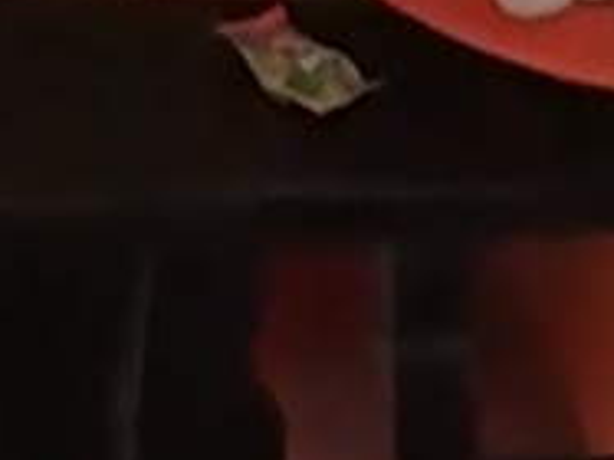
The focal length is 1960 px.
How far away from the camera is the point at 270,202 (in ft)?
1.666

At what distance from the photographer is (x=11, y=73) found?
1.946ft

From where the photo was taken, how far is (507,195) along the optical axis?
1.687 ft

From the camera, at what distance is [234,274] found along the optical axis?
53.0cm

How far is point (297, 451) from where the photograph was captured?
857 mm

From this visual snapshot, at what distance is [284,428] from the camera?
33.48 inches

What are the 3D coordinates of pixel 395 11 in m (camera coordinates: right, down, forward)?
(0.024, -0.060, 0.537)

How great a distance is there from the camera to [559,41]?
55.9 cm

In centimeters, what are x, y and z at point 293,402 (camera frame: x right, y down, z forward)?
(-0.6, 7.3, 84.2)

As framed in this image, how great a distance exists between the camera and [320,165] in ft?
1.658

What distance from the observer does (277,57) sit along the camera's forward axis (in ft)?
1.716
